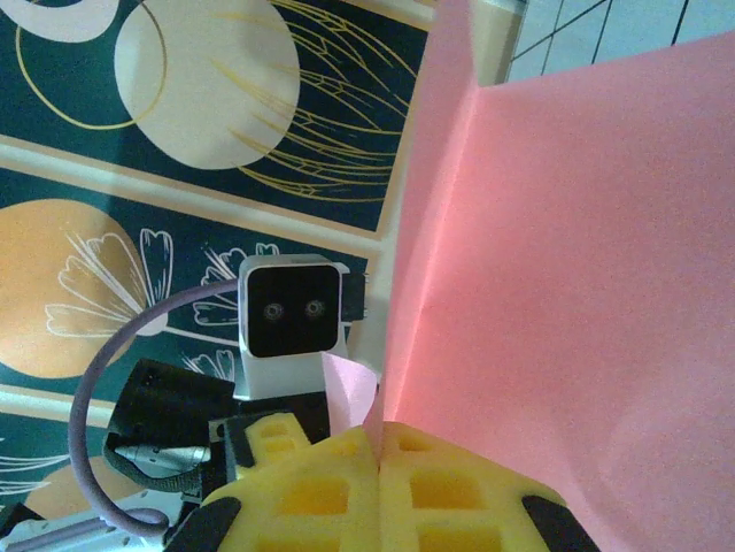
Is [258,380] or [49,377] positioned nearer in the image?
[258,380]

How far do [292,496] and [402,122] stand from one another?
0.675 m

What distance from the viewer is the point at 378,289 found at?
71.9 centimetres

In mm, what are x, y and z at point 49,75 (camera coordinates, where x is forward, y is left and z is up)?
(599, 423, 274)

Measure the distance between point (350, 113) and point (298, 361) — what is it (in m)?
0.541

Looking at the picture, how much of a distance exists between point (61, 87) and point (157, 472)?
0.587 metres

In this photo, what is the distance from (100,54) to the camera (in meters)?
0.601

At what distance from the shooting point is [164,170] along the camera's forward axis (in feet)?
2.112

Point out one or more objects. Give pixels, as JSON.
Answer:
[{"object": "pink paper", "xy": [574, 289]}]

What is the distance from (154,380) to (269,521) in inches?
8.61

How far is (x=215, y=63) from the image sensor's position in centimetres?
63.5

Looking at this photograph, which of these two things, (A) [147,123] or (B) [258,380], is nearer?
(B) [258,380]

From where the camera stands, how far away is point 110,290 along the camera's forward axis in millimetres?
656

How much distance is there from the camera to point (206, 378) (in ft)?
0.888

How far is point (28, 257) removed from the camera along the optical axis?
630mm

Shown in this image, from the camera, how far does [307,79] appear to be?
2.154ft

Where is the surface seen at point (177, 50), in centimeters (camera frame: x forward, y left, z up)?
(62.3, 26.3, 32.0)
